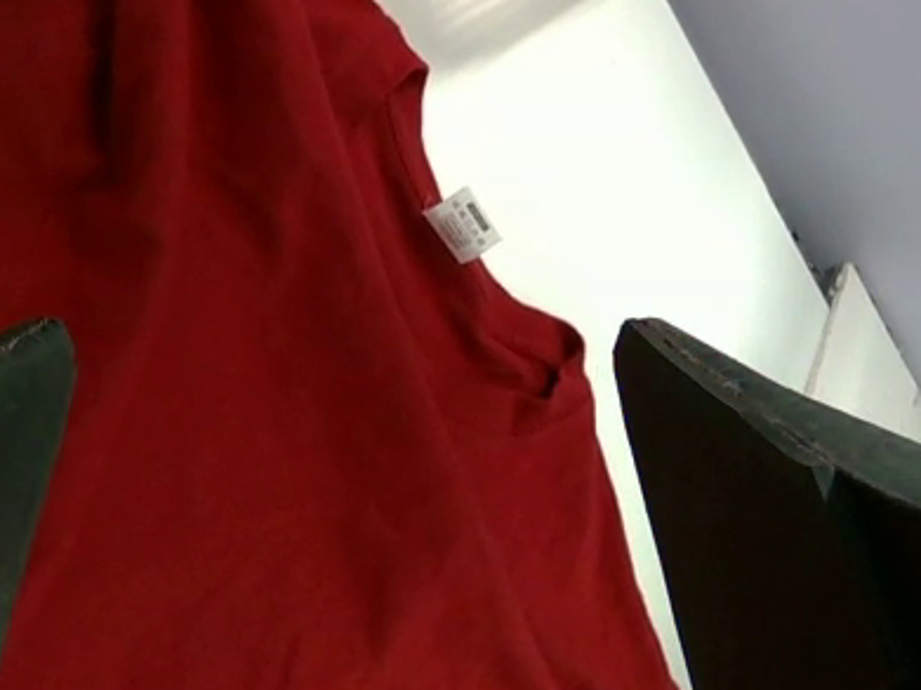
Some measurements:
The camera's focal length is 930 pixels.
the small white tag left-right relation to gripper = right
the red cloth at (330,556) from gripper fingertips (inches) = 6.6
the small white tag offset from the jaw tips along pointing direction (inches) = 5.7
